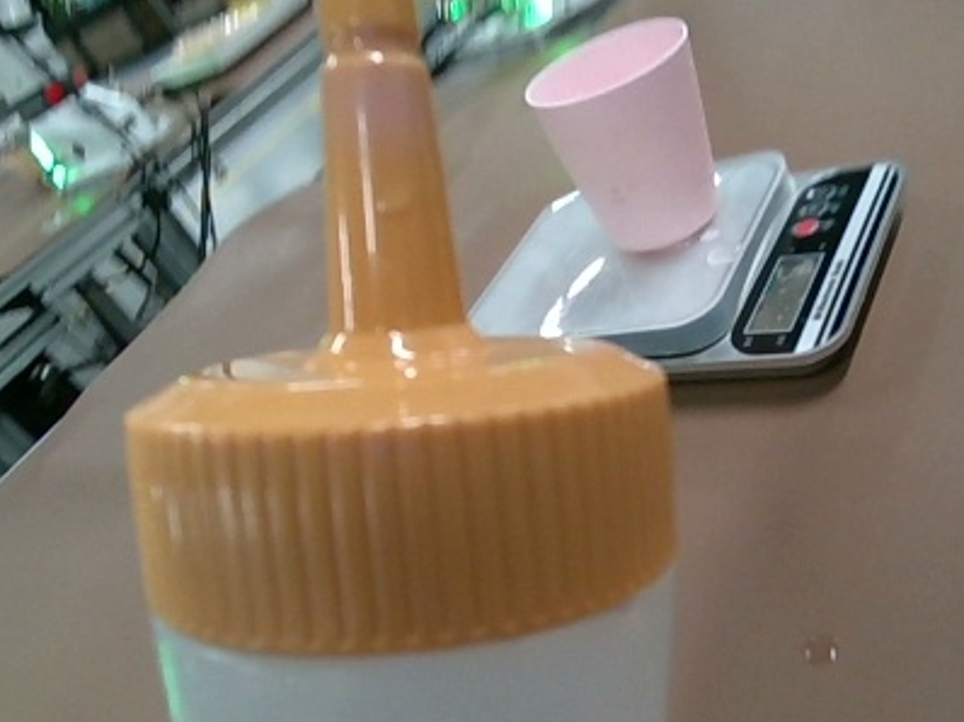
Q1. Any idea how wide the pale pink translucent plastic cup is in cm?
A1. 6.3 cm.

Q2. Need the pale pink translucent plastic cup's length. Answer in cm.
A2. 10.2 cm.

